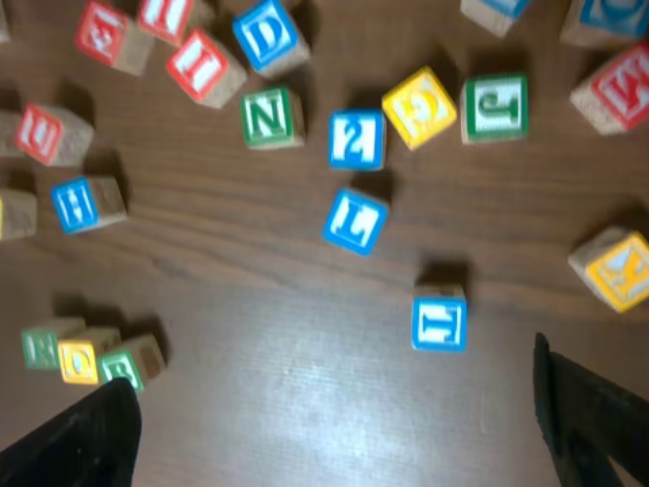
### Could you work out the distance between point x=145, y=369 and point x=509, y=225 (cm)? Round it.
26

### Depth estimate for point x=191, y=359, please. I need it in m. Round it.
0.32

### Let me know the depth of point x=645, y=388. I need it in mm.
262

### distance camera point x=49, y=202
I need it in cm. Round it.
33

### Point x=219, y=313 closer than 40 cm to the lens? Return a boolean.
true

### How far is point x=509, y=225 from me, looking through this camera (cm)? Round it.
26

